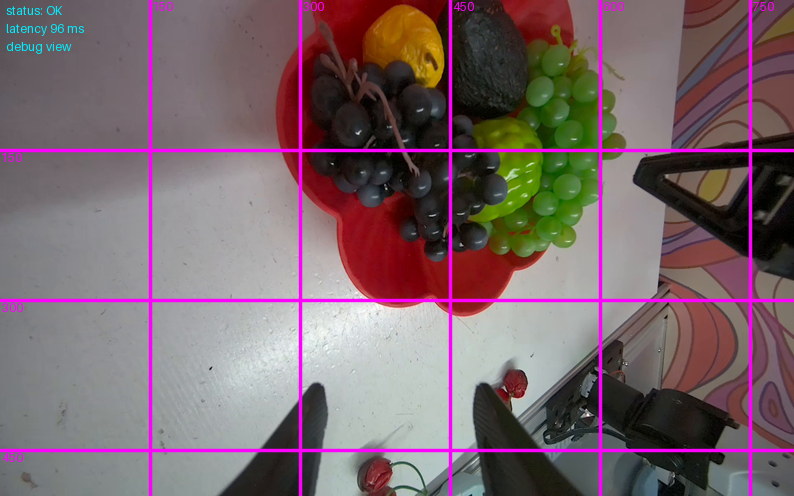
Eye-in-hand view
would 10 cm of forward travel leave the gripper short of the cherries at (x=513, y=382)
Yep.

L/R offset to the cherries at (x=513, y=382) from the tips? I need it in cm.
Laterally, the cherries at (x=513, y=382) lies away from the gripper tips by 13.9 cm right.

